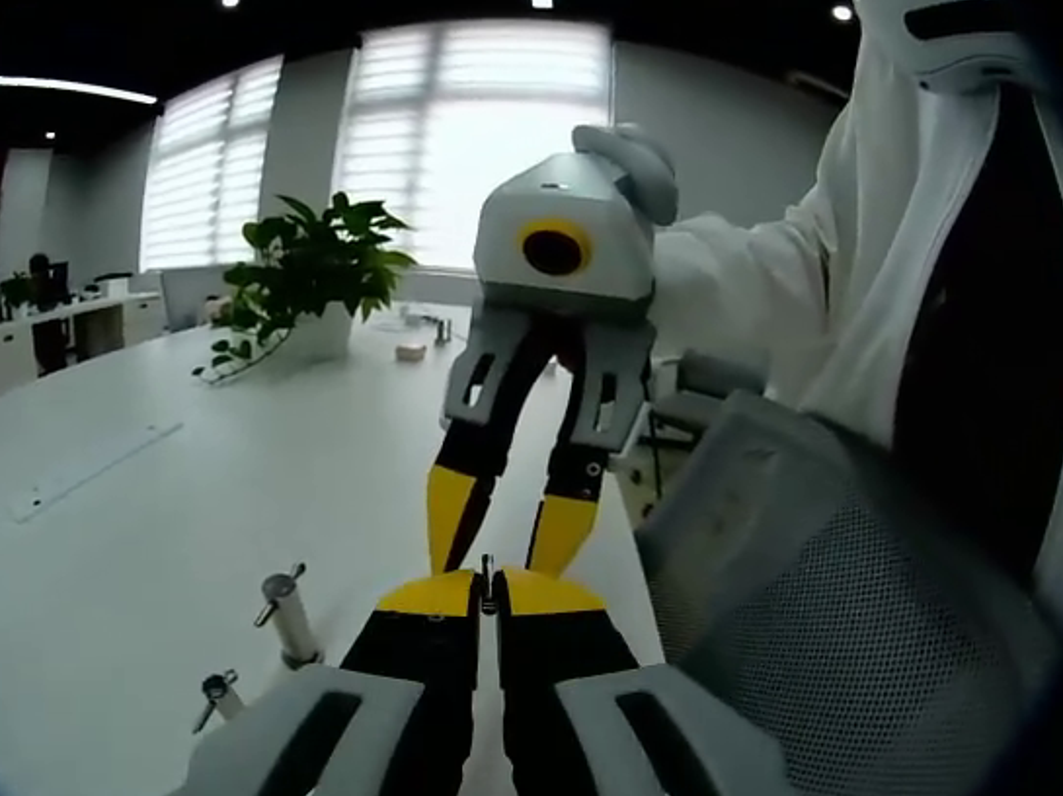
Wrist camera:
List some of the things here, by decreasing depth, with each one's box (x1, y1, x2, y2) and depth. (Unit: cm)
white window blind: [140, 59, 281, 271], 249.9 cm
white window blind: [335, 21, 610, 269], 215.8 cm
green potted plant: [193, 193, 413, 378], 76.0 cm
metal cylinder with pin: [256, 562, 322, 669], 17.0 cm

